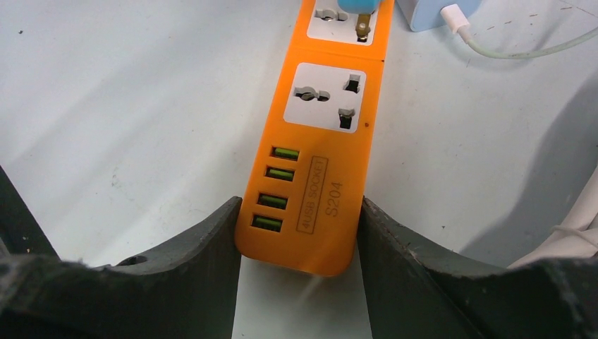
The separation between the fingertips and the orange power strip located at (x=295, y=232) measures 30mm.
